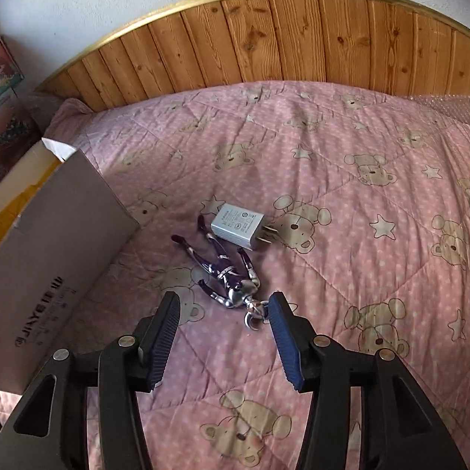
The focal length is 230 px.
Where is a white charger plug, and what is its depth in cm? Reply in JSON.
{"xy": [237, 227], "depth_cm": 19.8}
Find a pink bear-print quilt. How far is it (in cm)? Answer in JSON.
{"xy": [354, 246], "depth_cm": 17.9}
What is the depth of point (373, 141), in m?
0.243
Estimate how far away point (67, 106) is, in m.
0.549
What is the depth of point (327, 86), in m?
0.339
